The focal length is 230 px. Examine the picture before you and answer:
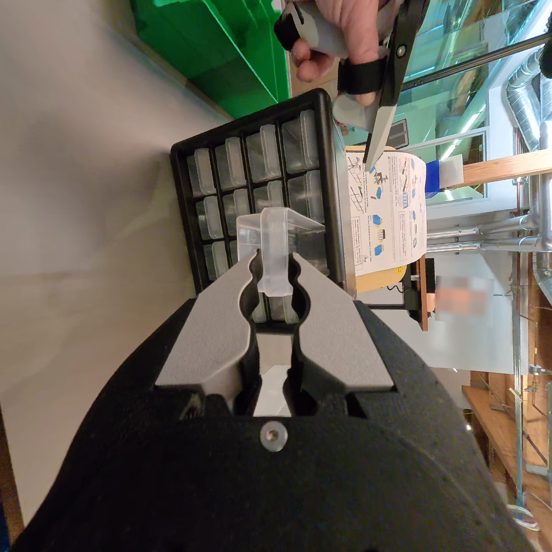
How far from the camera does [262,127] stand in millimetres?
256

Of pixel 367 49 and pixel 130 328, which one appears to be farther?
pixel 130 328

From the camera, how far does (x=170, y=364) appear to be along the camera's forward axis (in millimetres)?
68

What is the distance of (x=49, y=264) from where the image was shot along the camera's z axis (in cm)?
19.4

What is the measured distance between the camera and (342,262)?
0.833 ft

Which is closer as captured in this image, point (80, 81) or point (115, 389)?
point (115, 389)

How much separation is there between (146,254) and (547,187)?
11.637 feet

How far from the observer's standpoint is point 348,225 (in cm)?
32.5

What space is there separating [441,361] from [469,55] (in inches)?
192.90

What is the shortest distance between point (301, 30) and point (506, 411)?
749.7 centimetres

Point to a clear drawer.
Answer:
[274,236]

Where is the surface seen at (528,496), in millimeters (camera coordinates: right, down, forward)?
(4095, 3564, 3751)

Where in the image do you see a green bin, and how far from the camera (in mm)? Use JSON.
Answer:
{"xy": [227, 51], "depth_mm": 301}

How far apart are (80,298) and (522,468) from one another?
647.8 centimetres

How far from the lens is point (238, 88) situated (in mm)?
378

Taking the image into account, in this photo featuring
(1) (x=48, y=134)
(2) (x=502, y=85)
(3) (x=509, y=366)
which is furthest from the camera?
(3) (x=509, y=366)

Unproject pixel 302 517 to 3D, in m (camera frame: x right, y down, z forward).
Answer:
(0.005, 0.041, 0.039)

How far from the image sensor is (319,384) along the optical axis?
70mm

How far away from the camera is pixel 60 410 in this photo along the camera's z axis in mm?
195
